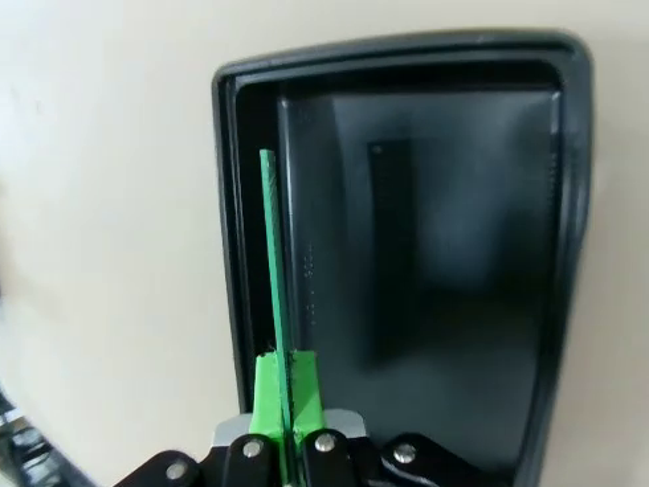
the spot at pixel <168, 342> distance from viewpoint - 11.4 in
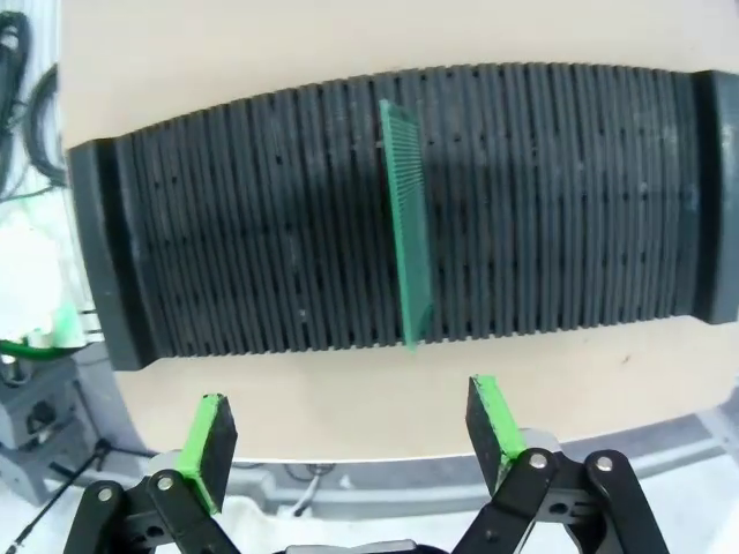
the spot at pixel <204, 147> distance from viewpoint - 10.2 in
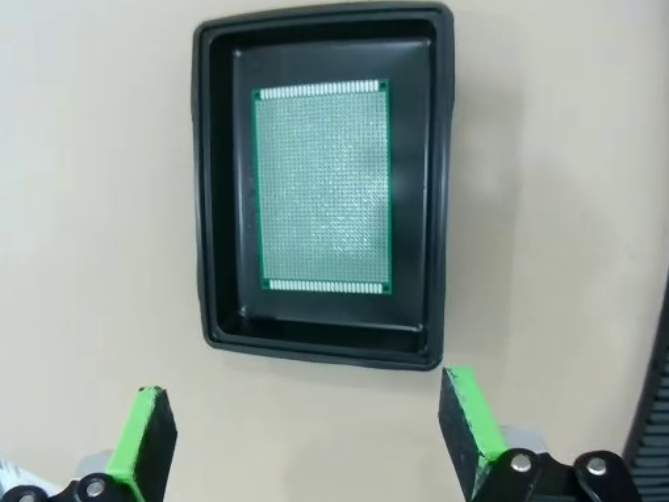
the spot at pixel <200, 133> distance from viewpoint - 9.7 in
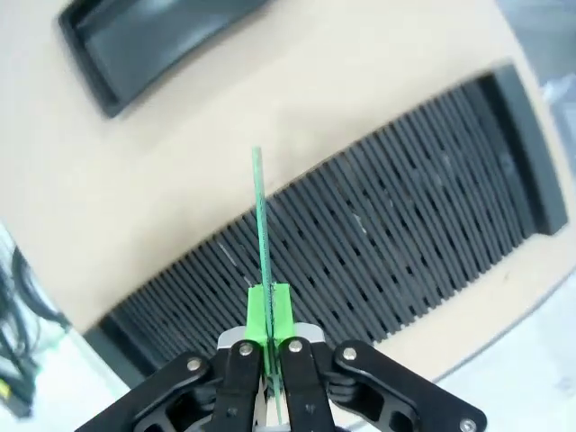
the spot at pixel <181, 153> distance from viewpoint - 10.9 in
